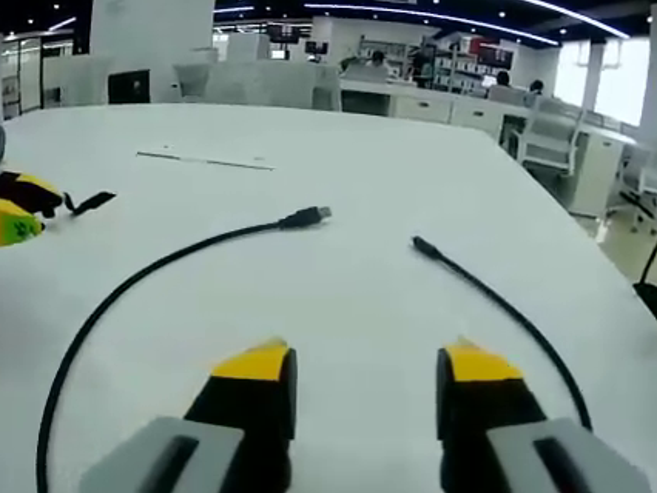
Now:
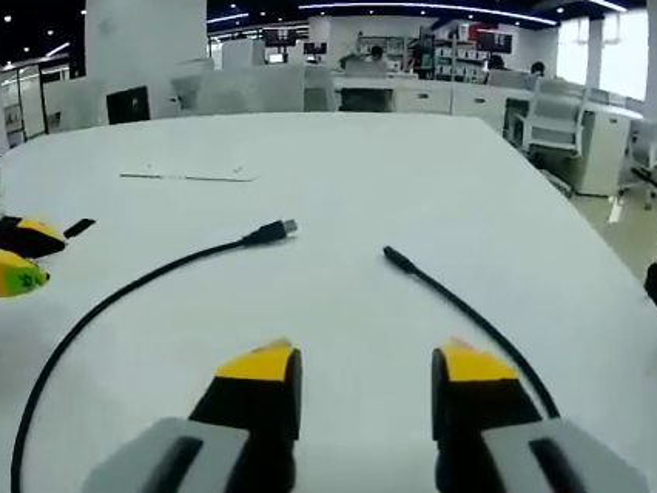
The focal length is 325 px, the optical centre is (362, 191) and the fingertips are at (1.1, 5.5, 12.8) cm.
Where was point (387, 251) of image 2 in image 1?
[417, 241]
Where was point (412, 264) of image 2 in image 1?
[441, 254]
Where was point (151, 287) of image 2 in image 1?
[184, 263]
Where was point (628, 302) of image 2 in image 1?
[620, 303]
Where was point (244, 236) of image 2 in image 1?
[280, 219]
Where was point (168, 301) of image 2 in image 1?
[200, 280]
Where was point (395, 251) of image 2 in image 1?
[424, 241]
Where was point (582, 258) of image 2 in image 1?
[582, 263]
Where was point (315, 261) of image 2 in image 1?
[343, 249]
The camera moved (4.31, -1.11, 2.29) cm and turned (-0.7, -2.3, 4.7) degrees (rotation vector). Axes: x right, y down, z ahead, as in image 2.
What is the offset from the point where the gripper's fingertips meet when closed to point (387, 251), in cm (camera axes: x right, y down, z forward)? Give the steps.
Same point in image 1: (417, 241)
Lens distortion: small
With the camera's turn undone = (417, 241) rotated by (0.7, 2.3, -4.7) degrees = (434, 232)
Disparity in x = 434 - 387 = 47 px
Pixels from centre = 434 - 362 = 72 px
Depth = (focal length × move right - pixels from centre × move ahead) / disparity = (325 × 4.31 - 72 × 2.29) / 47 = (1400.75 - 164.88) / 47 = 1235.87 / 47 = 26.3 cm
Right of the camera = (x - centre x) × depth / focal length = (387 - 362) × 26.3 / 325 = 2.0 cm
Down from the camera = (y - centre y) × depth / focal length = (251 - 191) × 26.3 / 325 = 4.9 cm
From the fingertips = (right, down, depth) - fingertips = (2.0, 4.9, 26.3) - (1.1, 5.5, 12.8) = (0.9, -0.6, 13.5) cm
Would closing now pinch that exact spot? no
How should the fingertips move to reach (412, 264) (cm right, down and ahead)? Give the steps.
Same point in image 1: (441, 254)
Lens distortion: small
With the camera's turn undone = (441, 254) rotated by (0.7, 2.3, -4.7) degrees = (460, 243)
Disparity in x = 460 - 412 = 48 px
Pixels from centre = 460 - 362 = 98 px
Depth = (focal length × move right - pixels from centre × move ahead) / disparity = (325 × 4.31 - 98 × 2.29) / 48 = (1400.75 - 224.42) / 48 = 1176.33 / 48 = 24.5 cm
Right of the camera ≈ 3.9 cm
Down from the camera ≈ 5.7 cm
From the fingertips = (right, down, depth) - fingertips = (3.9, 5.7, 24.5) - (1.1, 5.5, 12.8) = (2.8, 0.2, 11.7) cm
Would closing now pinch that exact spot? no
